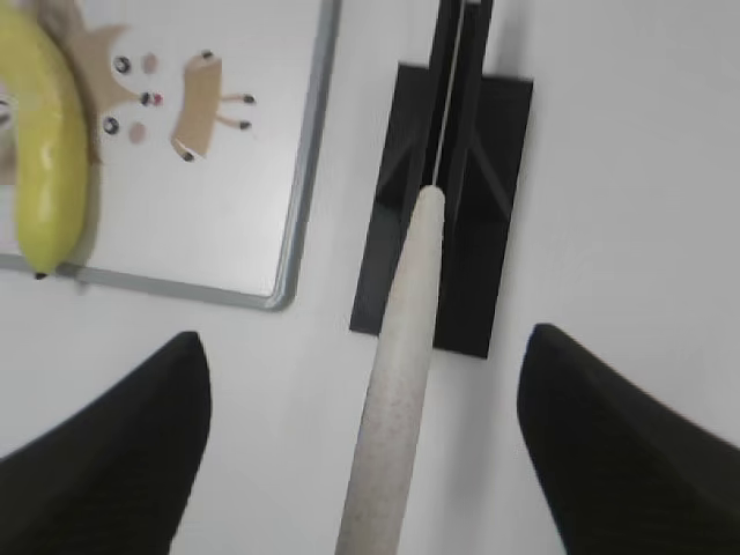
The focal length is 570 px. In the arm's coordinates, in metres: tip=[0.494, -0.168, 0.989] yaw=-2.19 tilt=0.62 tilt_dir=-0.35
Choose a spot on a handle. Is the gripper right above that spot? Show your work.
Handle: at (399, 394)
Going straight down, the gripper lands at: (398, 367)
Error right in the picture ≈ 0.000 m
Error up in the picture ≈ -0.009 m
Picture right, in the arm's axes = (cos(yaw), sin(yaw)) = (cos(-2.19), sin(-2.19)) = (-0.580, -0.814)
Picture up, in the arm's axes = (-sin(yaw), cos(yaw)) = (0.814, -0.580)
Move = error right * picture right + error up * picture up = 0.000 * (-0.580, -0.814) + (-0.009) * (0.814, -0.580) = (-0.007, 0.005) m
Goal = tip + move = (0.494, -0.168) + (-0.007, 0.005) = (0.487, -0.163) m
Length of the move = sqrt((-0.007)^2 + 0.005^2) = 0.009 m
Lined up (within 0.02 m)? 0.009 < 0.02, so yes
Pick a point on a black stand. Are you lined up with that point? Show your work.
Black stand: at (486, 174)
Going straight down, the gripper lands at: (398, 367)
Error right in the picture ≈ 0.034 m
Error up in the picture ≈ 0.083 m
Picture right, in the arm's axes = (cos(yaw), sin(yaw)) = (cos(-2.19), sin(-2.19)) = (-0.580, -0.814)
Picture up, in the arm's axes = (-sin(yaw), cos(yaw)) = (0.814, -0.580)
Move = error right * picture right + error up * picture up = 0.034 * (-0.580, -0.814) + 0.083 * (0.814, -0.580) = (0.048, -0.076) m
Goal = tip + move = (0.494, -0.168) + (0.048, -0.076) = (0.542, -0.244) m
Length of the move = sqrt(0.048^2 + (-0.076)^2) = 0.090 m
Lined up (within 0.02 m)? 0.090 >= 0.02, so no
